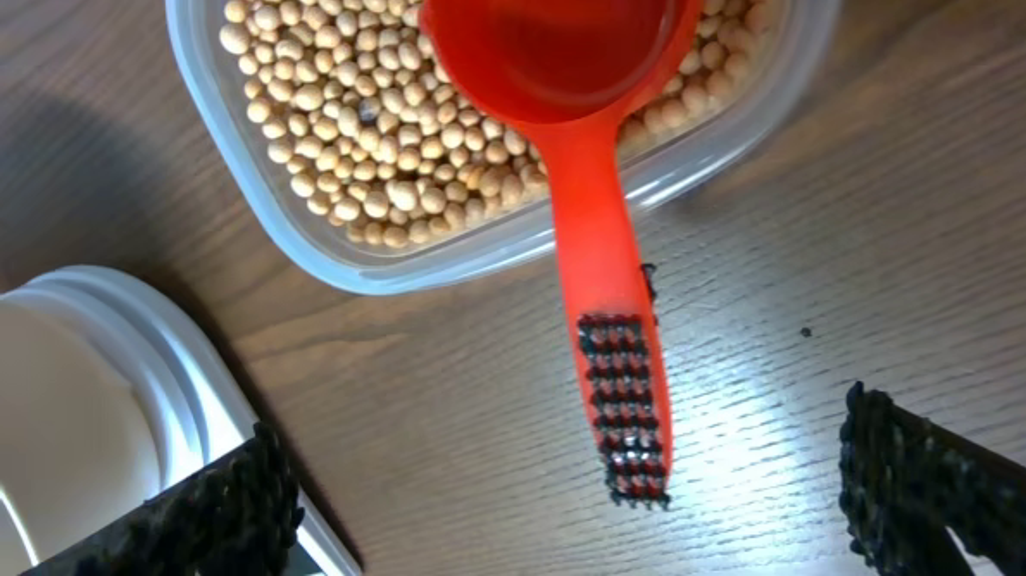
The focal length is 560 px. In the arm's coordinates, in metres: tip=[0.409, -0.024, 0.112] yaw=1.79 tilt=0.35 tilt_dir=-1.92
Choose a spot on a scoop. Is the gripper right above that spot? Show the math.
Scoop: pixel (561, 30)
Going straight down, the gripper lands at: (601, 366)
Offset right in the image ≈ -0.016 m
Offset up in the image ≈ 0.079 m
Image right, in the arm's axes = (cos(yaw), sin(yaw)) = (cos(1.79), sin(1.79)) = (-0.217, 0.976)
Image up, in the arm's axes = (-sin(yaw), cos(yaw)) = (-0.976, -0.217)
Move = offset right · image right + offset up · image up = -0.016 · (-0.217, 0.976) + 0.079 · (-0.976, -0.217) = (-0.074, -0.033) m
Target = tip + move = (0.409, -0.024) + (-0.074, -0.033) = (0.335, -0.057) m
Distance to move = √((-0.074)² + (-0.033)²) = 0.081 m
Lined up (within 0.02 m)? 0.081 ≥ 0.02, so no
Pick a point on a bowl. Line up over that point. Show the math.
Bowl: pixel (373, 271)
Going straight down, the gripper lands at: (601, 366)
Offset right in the image ≈ -0.067 m
Offset up in the image ≈ 0.016 m
Image right, in the arm's axes = (cos(yaw), sin(yaw)) = (cos(1.79), sin(1.79)) = (-0.217, 0.976)
Image up, in the arm's axes = (-sin(yaw), cos(yaw)) = (-0.976, -0.217)
Move = offset right · image right + offset up · image up = -0.067 · (-0.217, 0.976) + 0.016 · (-0.976, -0.217) = (-0.001, -0.069) m
Target = tip + move = (0.409, -0.024) + (-0.001, -0.069) = (0.408, -0.093) m
Distance to move = √((-0.001)² + (-0.069)²) = 0.069 m
Lined up before moving (within 0.02 m)? 0.069 ≥ 0.02, so no
